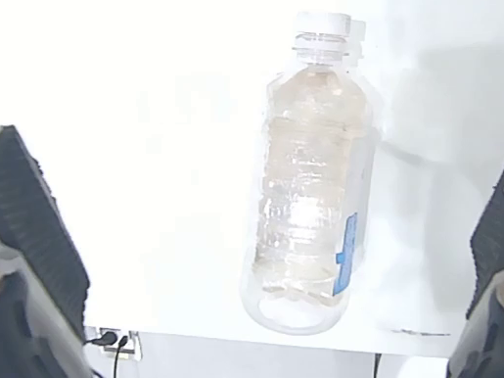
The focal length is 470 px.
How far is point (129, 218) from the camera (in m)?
0.350
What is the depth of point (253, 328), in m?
0.343
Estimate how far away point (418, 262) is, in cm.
30.4
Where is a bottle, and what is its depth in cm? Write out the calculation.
Position in the image: (317, 161)
Endpoints: (293, 333), (335, 14)
Apparent span = √((335 - 293)² + (333 - 14)²) = 322 px
Real span ≈ 18.3 cm
Depth = focal length · real span / apparent span = 470 · 18.3 / 322 = 26.7 cm
